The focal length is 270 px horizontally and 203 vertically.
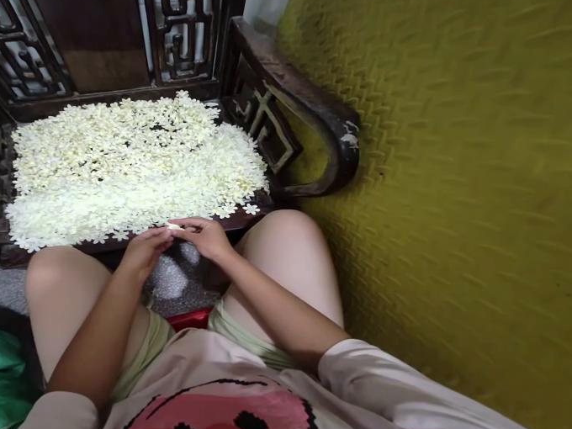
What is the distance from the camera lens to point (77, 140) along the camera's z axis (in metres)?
0.483

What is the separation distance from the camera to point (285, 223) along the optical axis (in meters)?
0.479

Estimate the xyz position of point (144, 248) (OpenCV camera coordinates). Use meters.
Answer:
(-0.204, 0.069, 0.361)

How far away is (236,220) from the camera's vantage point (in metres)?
0.570

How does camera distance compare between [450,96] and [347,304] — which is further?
[347,304]

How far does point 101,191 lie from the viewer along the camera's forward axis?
417 mm

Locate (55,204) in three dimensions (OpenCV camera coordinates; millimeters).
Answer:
(-398, -23, 369)

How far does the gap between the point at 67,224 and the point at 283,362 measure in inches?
17.82

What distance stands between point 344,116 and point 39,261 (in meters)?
0.521

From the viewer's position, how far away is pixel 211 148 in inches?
22.74

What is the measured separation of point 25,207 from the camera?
357mm

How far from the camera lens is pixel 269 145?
585 mm

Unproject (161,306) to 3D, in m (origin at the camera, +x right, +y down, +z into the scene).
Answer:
(-0.354, 0.369, 0.729)

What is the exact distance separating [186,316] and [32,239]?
0.372 m

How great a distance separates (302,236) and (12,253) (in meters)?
0.548

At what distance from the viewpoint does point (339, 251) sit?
54.1cm

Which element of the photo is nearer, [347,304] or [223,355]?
[223,355]

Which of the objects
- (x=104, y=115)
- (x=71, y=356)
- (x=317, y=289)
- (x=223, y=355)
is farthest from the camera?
(x=104, y=115)

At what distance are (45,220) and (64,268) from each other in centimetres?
16.4

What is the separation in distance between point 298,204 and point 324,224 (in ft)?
0.318

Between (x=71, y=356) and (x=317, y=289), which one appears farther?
(x=317, y=289)

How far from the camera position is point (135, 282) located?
13.15 inches

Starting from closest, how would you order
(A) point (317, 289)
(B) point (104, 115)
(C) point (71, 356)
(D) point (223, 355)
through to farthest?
(C) point (71, 356)
(D) point (223, 355)
(A) point (317, 289)
(B) point (104, 115)
